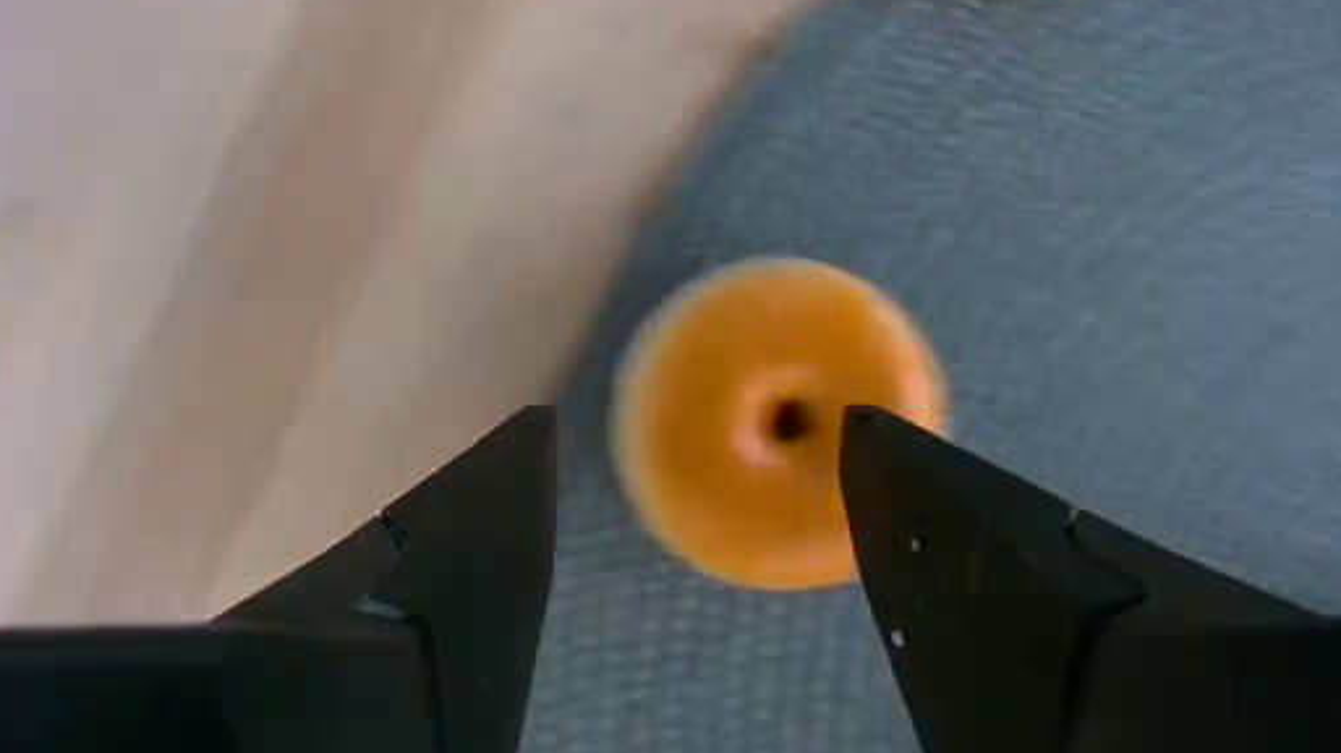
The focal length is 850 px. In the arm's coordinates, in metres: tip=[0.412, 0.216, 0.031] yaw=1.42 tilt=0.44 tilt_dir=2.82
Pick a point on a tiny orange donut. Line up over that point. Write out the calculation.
Tiny orange donut: pixel (777, 422)
Where the gripper would land: (699, 440)
Error right in the picture ~ 0.013 m
Error up in the picture ~ 0.002 m
Picture right, in the arm's axes = (cos(yaw), sin(yaw)) = (cos(1.42), sin(1.42)) = (0.150, 0.989)
Picture up, in the arm's axes = (-sin(yaw), cos(yaw)) = (-0.989, 0.150)
Move = error right * picture right + error up * picture up = 0.013 * (0.150, 0.989) + 0.002 * (-0.989, 0.150) = (0.000, 0.013) m
Goal = tip + move = (0.412, 0.216) + (0.000, 0.013) = (0.412, 0.229) m
Distance to move = sqrt(0.000**2 + 0.013**2) = 0.013 m
Lined up before moving (within 0.02 m)? 0.013 < 0.02, so yes
